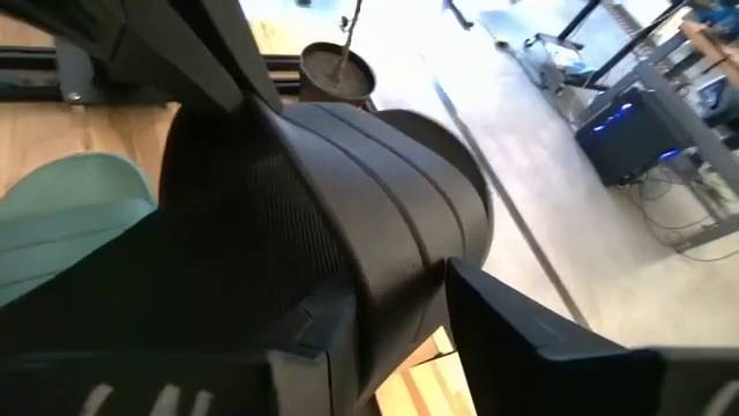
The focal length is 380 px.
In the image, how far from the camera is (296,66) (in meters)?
0.650

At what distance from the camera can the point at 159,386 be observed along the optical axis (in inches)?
1.38

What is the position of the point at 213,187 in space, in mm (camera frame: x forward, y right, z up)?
(127, -56, 7)

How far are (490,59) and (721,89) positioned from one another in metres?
1.481

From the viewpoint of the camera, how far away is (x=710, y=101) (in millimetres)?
2417

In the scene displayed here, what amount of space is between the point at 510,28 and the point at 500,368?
12.409ft

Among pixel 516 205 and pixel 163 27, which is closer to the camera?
pixel 163 27

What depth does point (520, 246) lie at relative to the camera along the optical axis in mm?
2002

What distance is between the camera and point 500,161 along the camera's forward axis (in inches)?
91.01

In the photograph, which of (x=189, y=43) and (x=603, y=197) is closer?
(x=189, y=43)

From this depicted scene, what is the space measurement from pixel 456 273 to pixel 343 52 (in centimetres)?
57.0

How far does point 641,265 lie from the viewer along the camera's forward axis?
2367 mm

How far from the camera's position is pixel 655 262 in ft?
8.021

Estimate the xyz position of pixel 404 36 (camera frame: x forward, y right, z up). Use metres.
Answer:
(2.591, 0.194, 1.202)

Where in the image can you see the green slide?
(69,220)

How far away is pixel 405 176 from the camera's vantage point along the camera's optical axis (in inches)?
4.54

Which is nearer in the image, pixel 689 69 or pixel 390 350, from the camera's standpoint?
pixel 390 350

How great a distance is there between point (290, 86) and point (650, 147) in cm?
265.8
